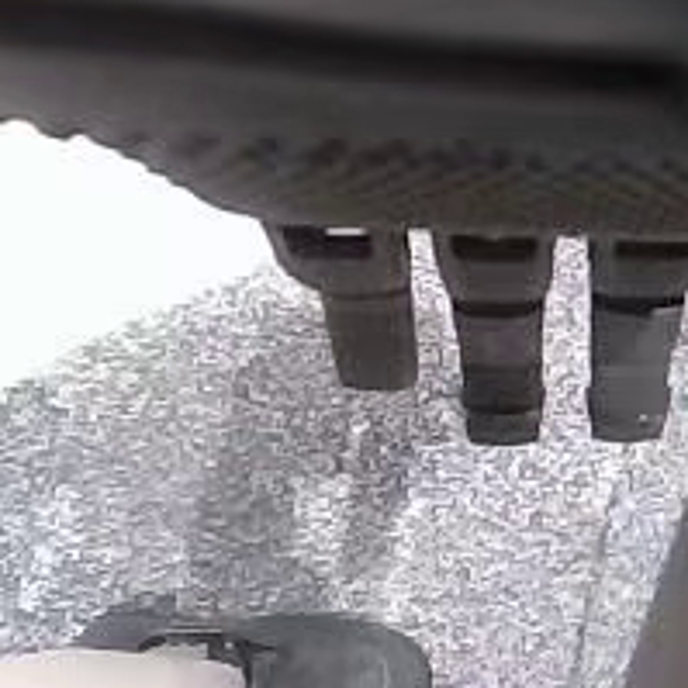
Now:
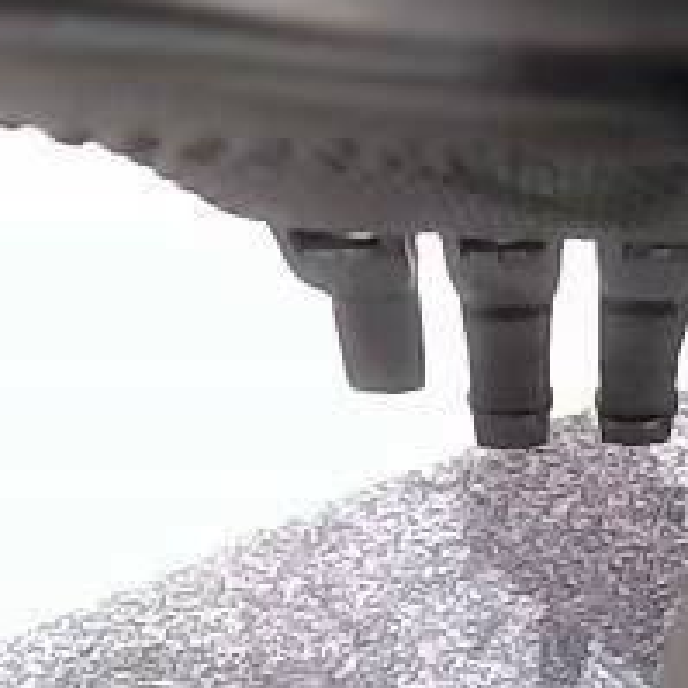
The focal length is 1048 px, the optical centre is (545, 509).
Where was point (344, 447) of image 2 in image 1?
out of view
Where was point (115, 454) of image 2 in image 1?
out of view
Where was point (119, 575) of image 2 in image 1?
out of view
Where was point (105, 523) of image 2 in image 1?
out of view
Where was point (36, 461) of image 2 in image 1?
out of view
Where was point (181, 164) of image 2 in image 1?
on the gripper
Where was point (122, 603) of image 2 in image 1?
out of view
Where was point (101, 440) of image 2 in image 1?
out of view
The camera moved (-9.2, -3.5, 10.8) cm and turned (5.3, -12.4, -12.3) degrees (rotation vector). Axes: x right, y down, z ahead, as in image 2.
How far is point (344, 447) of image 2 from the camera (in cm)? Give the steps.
Same point in image 1: out of view, so can't triangulate
Estimated depth ≈ 50.7 cm
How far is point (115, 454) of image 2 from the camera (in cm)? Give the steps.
Same point in image 1: out of view, so can't triangulate
Estimated depth ≈ 50.3 cm
